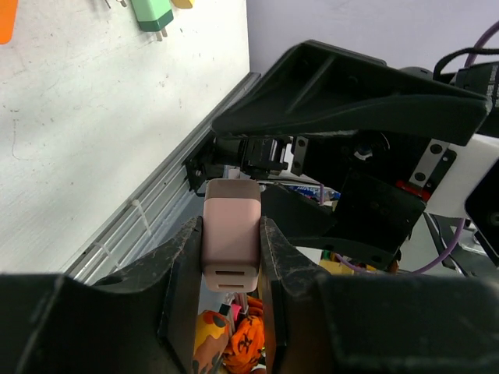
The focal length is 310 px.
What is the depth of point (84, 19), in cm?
28.9
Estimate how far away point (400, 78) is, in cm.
14.5
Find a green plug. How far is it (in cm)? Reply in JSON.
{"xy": [153, 13], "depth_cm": 34.0}
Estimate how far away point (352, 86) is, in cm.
15.9
